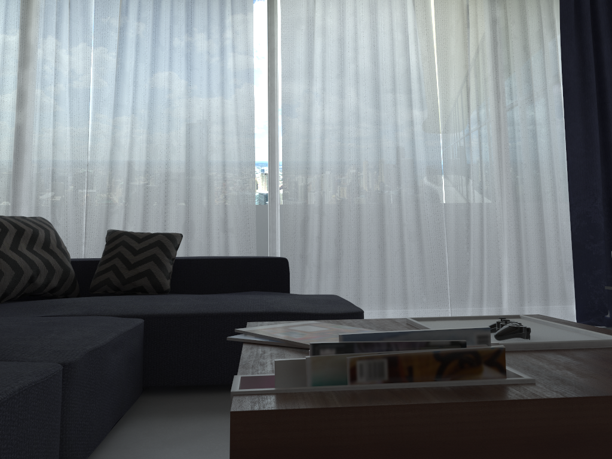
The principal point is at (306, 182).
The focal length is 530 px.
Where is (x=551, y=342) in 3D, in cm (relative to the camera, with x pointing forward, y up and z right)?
(94, -29, 44)

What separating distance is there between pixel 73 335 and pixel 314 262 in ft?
7.17

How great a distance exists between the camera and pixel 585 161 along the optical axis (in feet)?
12.3

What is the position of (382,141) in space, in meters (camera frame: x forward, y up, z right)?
(3.63, 0.28, 0.52)

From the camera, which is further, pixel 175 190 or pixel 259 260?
pixel 175 190

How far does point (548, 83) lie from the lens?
386 cm

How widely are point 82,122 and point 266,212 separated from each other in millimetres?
1382

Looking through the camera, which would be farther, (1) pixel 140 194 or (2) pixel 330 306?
(1) pixel 140 194

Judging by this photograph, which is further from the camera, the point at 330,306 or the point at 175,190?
the point at 175,190

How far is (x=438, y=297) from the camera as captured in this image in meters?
3.55

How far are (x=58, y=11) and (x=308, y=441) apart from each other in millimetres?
3730

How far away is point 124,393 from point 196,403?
332mm

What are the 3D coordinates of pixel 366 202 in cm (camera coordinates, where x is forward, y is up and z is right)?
(362, -14, 41)

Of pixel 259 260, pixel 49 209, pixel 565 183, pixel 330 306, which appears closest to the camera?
pixel 330 306

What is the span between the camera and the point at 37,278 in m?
2.47

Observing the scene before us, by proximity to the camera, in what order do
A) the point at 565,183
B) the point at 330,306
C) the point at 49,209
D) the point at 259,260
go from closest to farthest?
the point at 330,306
the point at 259,260
the point at 49,209
the point at 565,183

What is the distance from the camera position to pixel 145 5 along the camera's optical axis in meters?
3.73

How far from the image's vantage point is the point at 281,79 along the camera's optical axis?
3659mm

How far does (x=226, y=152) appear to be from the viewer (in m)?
3.57

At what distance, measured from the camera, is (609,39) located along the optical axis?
154 inches

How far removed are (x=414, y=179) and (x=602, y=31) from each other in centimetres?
182

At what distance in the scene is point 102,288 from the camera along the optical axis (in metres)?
2.60

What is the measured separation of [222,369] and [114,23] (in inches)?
106
